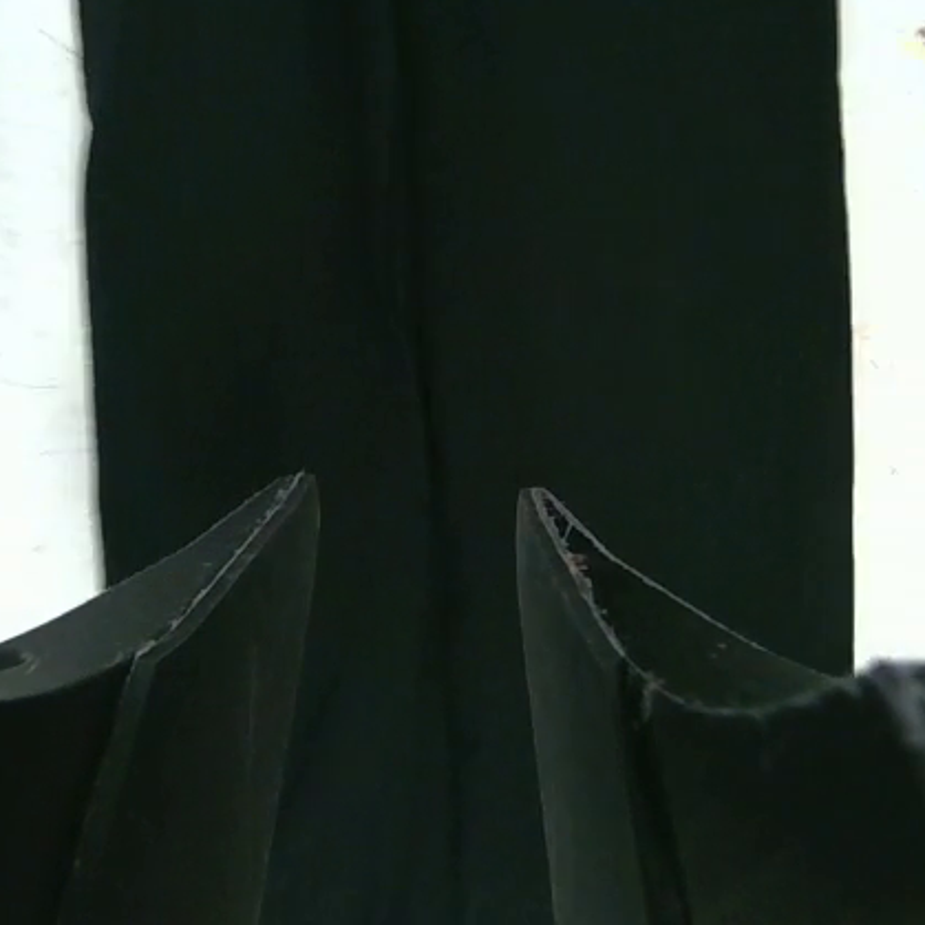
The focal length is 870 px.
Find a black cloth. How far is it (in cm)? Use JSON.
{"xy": [462, 195], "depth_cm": 26.1}
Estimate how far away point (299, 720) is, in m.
0.270
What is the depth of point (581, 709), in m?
0.074
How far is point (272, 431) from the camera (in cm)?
25.8
